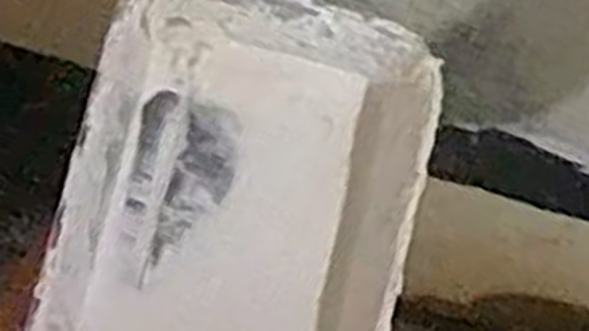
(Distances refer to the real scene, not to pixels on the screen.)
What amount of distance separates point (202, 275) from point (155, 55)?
8.4cm

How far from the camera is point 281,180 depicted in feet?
1.453

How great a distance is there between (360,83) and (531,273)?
0.849 meters

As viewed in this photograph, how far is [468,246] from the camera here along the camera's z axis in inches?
49.54

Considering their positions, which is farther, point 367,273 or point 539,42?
point 539,42

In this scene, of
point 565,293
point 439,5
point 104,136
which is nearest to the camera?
point 104,136

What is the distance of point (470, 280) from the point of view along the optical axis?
4.172ft

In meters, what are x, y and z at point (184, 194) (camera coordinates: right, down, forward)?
(-0.041, 0.011, 0.441)

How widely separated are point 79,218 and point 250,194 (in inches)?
2.82

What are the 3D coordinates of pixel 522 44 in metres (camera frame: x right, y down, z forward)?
(0.149, -0.079, 0.762)

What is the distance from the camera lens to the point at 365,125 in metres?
0.441

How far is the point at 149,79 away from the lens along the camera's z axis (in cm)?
44.3

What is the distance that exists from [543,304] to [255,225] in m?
0.885

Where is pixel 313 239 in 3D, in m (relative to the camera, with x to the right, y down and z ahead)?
(0.007, 0.028, 0.441)

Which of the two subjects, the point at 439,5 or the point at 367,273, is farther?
the point at 439,5

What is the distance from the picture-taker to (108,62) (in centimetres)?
39.8

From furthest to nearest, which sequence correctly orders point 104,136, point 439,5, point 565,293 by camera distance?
point 565,293 > point 439,5 > point 104,136

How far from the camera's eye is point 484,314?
130.2 cm

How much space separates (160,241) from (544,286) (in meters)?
0.876

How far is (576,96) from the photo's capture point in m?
0.799

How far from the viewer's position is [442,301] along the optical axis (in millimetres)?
1306

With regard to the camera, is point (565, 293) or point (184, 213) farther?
point (565, 293)

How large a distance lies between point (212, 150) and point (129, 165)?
0.103 feet
